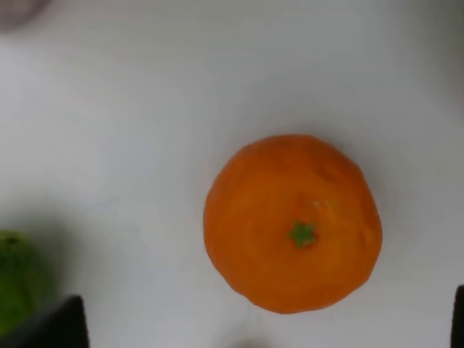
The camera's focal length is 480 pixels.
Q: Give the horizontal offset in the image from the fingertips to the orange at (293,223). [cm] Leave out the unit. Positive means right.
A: 1.1
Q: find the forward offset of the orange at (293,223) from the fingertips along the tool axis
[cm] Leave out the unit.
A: 6.7
